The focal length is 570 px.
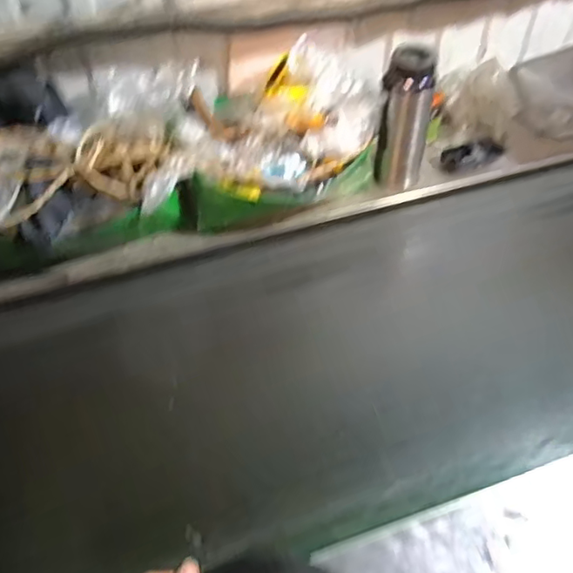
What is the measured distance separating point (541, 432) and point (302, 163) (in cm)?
54.9

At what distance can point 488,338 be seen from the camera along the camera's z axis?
0.88 metres

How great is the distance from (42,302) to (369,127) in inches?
24.03

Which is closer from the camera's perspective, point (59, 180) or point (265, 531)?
point (265, 531)

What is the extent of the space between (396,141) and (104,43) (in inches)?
19.38

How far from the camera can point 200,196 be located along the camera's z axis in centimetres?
93.4

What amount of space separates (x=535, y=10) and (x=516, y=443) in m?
0.84

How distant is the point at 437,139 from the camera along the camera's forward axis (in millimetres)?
1105

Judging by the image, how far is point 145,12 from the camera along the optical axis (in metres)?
0.83

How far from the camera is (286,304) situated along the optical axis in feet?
3.50

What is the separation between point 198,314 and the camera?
106.0 centimetres

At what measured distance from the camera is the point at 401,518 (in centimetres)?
65.6

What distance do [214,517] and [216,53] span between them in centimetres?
72.0

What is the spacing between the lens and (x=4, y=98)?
32.50 inches

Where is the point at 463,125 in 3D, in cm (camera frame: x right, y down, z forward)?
(33.3, -30.2, 106.5)

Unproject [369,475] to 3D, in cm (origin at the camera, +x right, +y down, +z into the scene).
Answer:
(10.3, 23.4, 70.1)

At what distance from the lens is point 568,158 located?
1.19m

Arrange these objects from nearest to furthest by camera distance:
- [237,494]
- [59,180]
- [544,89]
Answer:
[237,494] < [59,180] < [544,89]

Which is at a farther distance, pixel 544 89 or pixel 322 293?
pixel 544 89

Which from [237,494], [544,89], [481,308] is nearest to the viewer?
[237,494]

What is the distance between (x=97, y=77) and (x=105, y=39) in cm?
6.0

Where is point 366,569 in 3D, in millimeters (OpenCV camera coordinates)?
(85, 303, 607)

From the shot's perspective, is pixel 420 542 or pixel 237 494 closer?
pixel 420 542
